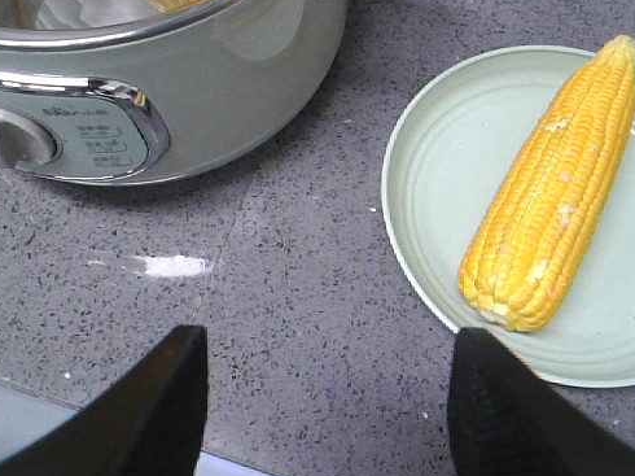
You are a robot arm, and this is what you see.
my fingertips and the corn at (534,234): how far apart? 21.5 centimetres
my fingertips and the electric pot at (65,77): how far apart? 19.5 centimetres
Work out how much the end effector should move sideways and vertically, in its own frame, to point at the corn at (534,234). right: 9.8 centimetres, down: 5.1 centimetres
